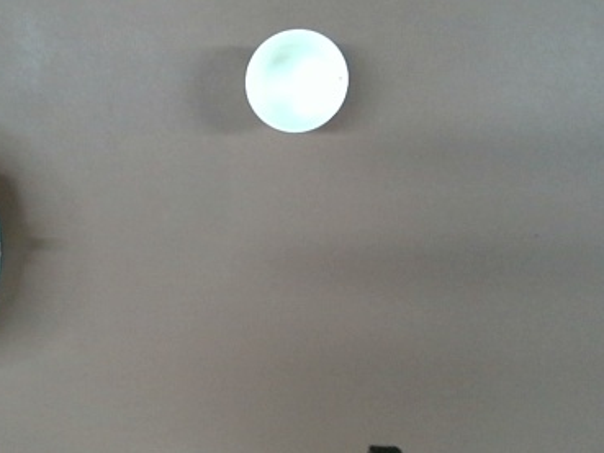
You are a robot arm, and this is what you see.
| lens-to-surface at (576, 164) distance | 23.8 in |
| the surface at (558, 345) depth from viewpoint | 25.0 in |
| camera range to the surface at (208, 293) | 23.5 in |
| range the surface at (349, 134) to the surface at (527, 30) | 6.9 in |
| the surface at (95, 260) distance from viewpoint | 22.9 in |
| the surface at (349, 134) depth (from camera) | 22.9 in |
